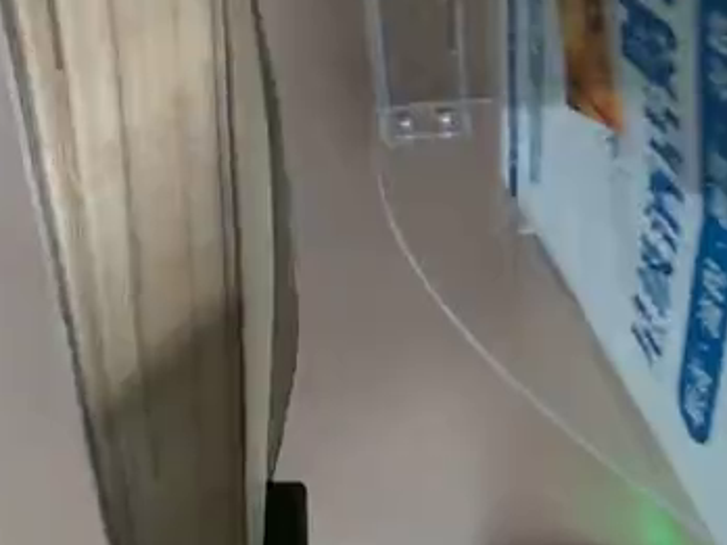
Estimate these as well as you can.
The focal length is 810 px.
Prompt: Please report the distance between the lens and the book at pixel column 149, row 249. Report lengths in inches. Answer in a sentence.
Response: Relative to the camera, the book at pixel column 149, row 249 sits at a depth of 3.3 inches.

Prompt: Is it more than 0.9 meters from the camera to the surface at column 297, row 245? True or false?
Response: false

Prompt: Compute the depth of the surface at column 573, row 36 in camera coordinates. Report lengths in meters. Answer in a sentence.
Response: The z-distance from the camera to the surface at column 573, row 36 is 0.224 meters.

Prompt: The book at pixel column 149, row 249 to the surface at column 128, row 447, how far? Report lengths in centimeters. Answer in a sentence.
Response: The 3D distance between the book at pixel column 149, row 249 and the surface at column 128, row 447 comes to 2.3 centimeters.

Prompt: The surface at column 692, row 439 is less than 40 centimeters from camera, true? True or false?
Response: true

